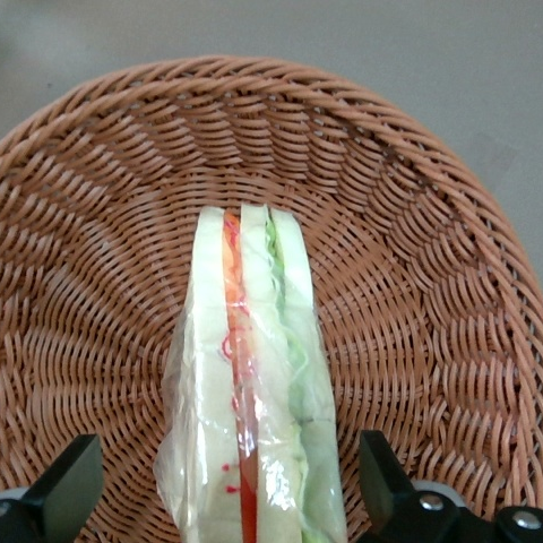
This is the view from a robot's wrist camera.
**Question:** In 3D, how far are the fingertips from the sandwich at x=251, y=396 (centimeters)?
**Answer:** 2.5 centimeters

